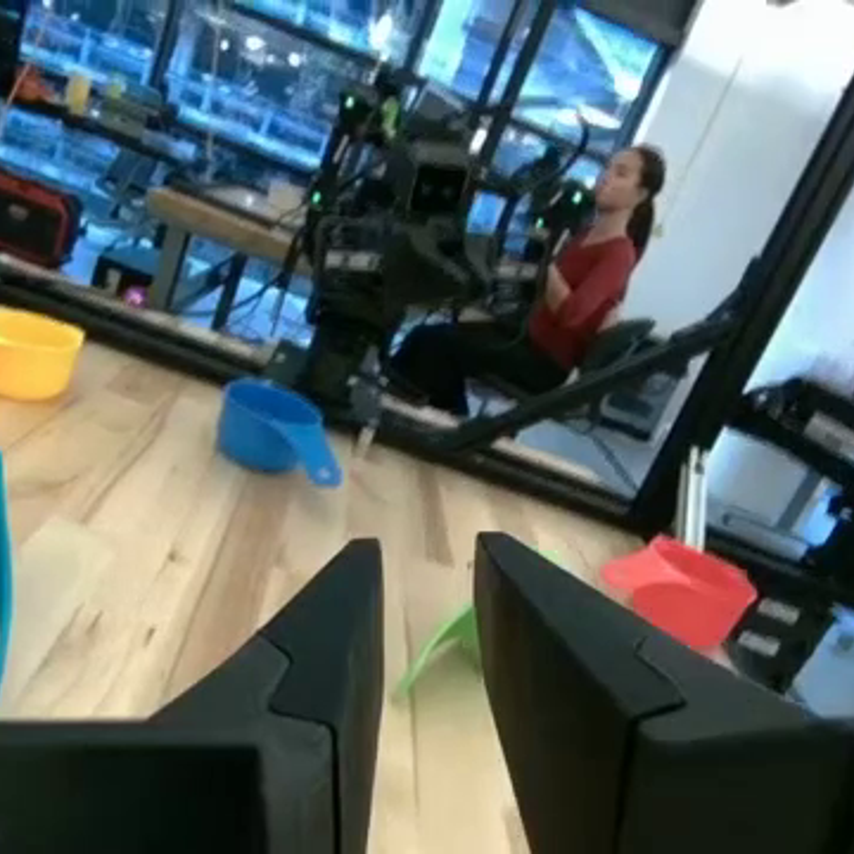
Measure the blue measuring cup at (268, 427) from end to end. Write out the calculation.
True size ≈ 8.6 cm
Endpoints: (222, 417), (329, 441)
Apparent size = √((329 - 222)² + (441 - 417)²) = 110 px
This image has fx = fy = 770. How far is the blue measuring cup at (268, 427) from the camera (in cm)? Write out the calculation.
Depth = focal length × true size / apparent size = 770 × 8.6 / 110 = 60.2 cm
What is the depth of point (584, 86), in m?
4.042
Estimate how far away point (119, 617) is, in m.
0.382
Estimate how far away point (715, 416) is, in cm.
75.9
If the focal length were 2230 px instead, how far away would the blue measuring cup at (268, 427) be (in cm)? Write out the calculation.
Depth = focal length × true size / apparent size = 2230 × 8.6 / 110 = 174.3 cm
